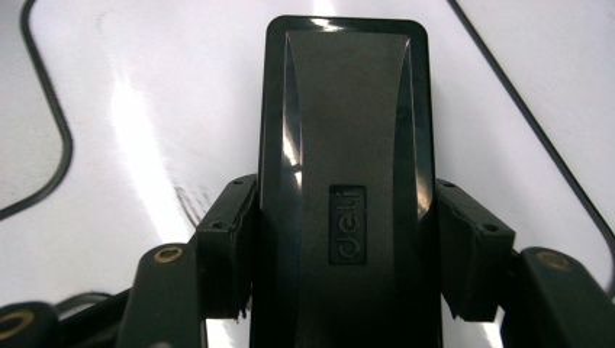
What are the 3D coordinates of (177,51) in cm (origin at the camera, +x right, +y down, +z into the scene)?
(-5.1, -4.8, 12.4)

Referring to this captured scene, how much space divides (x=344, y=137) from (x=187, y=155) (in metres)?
0.07

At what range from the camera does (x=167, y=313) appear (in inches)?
1.74

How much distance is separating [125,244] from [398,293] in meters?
0.09

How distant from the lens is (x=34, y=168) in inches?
4.59

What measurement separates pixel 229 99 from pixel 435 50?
8.4 centimetres

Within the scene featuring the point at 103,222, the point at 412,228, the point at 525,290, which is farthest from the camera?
the point at 103,222

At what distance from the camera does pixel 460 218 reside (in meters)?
0.07

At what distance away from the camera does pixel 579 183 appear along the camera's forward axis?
120 mm

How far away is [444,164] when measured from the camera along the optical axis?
0.385 ft

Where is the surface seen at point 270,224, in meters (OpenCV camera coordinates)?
(-0.009, 0.012, 0.076)

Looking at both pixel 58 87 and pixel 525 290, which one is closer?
pixel 525 290

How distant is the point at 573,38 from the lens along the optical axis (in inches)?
5.19

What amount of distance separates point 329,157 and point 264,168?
0.66 inches

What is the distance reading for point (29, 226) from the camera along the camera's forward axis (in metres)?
0.11

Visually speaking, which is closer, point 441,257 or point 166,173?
point 441,257

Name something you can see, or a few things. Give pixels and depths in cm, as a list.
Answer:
- board (145, 131): 11.8 cm
- Dell logo (347, 224): 7.6 cm
- block (348, 131): 8.0 cm

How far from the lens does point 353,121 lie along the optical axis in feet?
0.26
